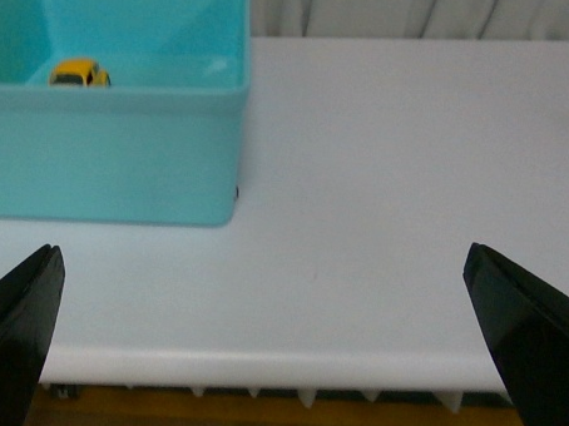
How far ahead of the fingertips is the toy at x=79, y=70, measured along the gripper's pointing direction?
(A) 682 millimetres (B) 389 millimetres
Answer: (B)
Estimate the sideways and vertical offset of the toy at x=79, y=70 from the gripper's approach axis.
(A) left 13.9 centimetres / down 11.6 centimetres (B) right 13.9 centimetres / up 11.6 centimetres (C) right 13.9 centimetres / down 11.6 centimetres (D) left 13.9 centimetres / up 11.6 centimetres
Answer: (A)
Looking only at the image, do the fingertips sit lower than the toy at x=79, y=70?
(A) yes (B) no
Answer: (A)
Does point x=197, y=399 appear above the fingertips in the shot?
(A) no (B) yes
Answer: (A)
